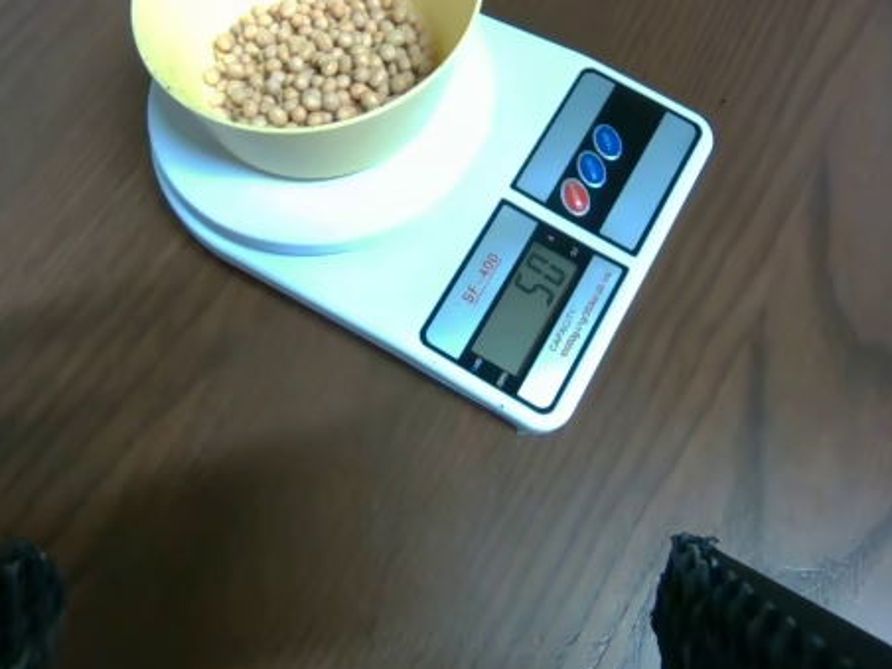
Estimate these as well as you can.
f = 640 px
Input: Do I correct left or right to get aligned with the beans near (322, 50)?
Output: left
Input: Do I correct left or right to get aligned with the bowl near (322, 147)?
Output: left
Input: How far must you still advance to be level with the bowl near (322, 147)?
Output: ~149 mm
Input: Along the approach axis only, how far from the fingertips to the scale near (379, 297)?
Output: ~159 mm
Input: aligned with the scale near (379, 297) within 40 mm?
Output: yes
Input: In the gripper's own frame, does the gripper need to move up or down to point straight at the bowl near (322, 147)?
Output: up
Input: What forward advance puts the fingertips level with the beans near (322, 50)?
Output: ~208 mm
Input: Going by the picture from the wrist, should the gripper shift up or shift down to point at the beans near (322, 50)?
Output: up
